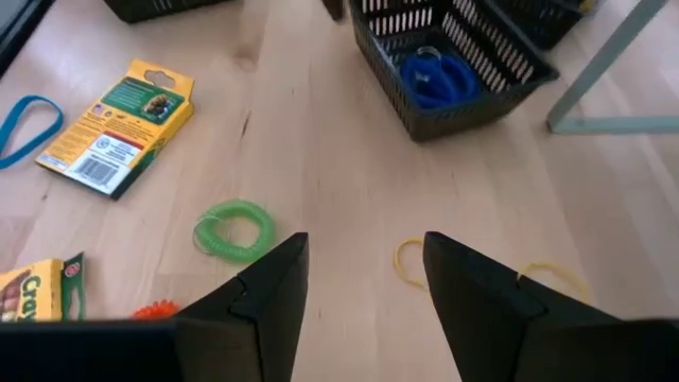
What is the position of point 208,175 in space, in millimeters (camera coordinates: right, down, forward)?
(-98, -10, 260)

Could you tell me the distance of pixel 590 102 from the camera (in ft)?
0.990

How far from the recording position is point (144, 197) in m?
0.250

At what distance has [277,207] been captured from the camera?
247 millimetres

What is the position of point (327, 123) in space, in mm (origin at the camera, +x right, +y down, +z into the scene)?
(-9, -54, 286)

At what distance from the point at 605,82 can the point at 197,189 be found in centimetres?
36.9

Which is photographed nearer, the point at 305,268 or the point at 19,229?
the point at 305,268

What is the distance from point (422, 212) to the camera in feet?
0.807

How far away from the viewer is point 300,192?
0.253 m

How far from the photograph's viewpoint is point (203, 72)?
1.037 feet

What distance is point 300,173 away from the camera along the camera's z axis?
26.2cm

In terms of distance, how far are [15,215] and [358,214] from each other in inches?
9.54

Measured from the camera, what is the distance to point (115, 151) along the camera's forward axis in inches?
10.13

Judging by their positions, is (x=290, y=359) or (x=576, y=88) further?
(x=576, y=88)

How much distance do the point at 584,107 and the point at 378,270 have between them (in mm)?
238

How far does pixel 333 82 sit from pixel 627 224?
0.825ft

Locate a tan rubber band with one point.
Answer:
[408,260]

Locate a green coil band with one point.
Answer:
(232, 230)

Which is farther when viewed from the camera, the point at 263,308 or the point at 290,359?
the point at 290,359
